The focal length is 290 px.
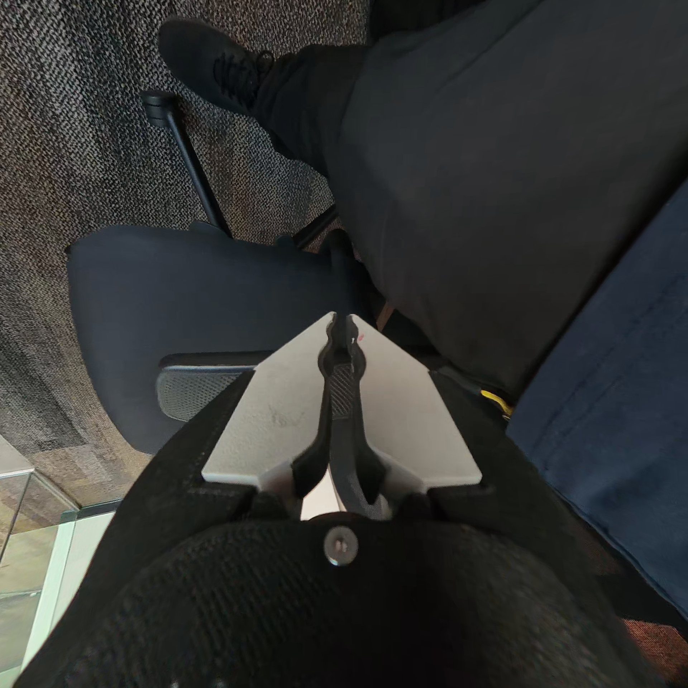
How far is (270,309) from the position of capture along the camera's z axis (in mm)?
392

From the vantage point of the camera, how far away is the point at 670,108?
0.10 m

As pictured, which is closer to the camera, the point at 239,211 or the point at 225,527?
the point at 225,527

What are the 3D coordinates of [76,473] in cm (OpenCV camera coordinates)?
(-125.7, 61.0, 135.8)

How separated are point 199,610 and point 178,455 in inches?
1.36

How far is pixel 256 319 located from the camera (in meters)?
0.40

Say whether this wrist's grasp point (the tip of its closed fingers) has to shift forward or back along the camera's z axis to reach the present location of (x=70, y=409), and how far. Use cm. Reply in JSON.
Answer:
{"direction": "forward", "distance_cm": 90.6}

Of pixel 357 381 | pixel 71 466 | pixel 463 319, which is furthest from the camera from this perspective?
pixel 71 466

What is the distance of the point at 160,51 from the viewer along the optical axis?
0.51m

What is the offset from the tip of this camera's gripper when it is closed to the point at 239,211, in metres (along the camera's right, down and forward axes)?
(-0.274, -0.331, 0.603)

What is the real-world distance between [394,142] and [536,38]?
0.272 ft

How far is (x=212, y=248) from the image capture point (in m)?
0.34

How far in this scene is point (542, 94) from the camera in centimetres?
12.5

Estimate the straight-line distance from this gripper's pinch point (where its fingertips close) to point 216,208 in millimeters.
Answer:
591

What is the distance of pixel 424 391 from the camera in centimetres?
8.7

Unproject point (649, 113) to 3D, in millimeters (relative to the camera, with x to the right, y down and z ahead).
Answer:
(107, -81, 101)

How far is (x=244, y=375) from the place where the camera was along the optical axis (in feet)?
0.31

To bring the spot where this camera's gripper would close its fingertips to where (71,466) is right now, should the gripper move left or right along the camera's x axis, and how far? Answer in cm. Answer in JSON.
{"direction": "left", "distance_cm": 123.0}

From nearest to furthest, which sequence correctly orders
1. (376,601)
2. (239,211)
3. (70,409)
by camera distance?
(376,601), (239,211), (70,409)

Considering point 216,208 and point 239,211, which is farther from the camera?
point 239,211

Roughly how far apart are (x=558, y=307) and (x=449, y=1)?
464 millimetres

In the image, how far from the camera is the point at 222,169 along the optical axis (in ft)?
2.22

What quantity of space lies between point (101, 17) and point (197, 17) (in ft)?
0.49

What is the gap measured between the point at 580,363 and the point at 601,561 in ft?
0.57

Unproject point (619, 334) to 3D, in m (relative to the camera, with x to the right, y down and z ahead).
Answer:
(0.106, -0.004, 0.111)

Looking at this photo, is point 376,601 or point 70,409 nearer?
point 376,601

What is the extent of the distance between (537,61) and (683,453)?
0.552 ft
